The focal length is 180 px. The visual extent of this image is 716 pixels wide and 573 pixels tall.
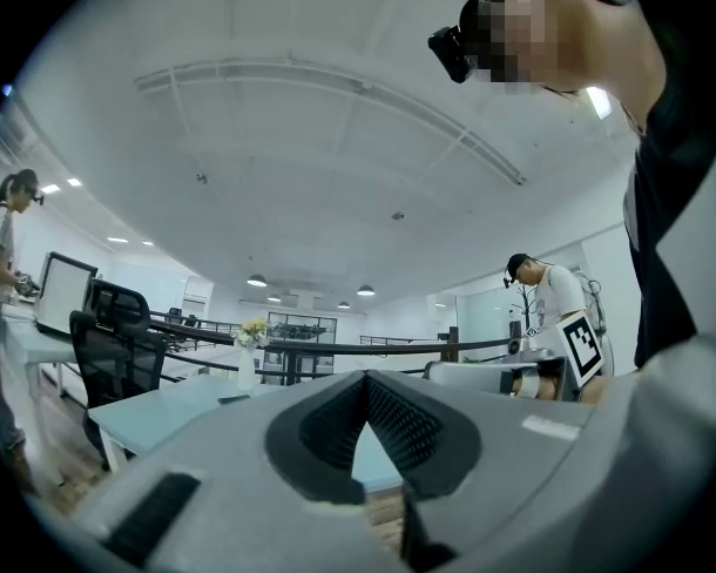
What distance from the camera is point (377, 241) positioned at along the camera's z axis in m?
4.40

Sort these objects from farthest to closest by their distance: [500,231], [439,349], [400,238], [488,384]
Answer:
[400,238] → [500,231] → [439,349] → [488,384]

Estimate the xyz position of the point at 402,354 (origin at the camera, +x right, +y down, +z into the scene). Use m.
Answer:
(0.387, 0.598, 1.479)

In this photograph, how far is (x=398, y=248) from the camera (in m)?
4.65

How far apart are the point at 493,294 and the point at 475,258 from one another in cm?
185.4

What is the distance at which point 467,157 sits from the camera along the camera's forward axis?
208.3 cm

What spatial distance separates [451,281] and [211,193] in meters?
5.31

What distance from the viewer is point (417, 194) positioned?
9.658 feet

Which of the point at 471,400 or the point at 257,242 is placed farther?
the point at 257,242

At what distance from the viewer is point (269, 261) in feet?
17.07

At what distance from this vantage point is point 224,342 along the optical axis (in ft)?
3.48

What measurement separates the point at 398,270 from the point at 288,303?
4.06 meters

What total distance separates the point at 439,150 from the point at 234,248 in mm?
5305

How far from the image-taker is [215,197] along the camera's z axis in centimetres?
282.8

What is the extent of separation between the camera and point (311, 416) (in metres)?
0.06

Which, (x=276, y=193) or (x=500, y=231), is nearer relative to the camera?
(x=500, y=231)

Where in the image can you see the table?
(175,412)

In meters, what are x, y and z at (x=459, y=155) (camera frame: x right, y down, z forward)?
(1.533, -1.992, 2.084)
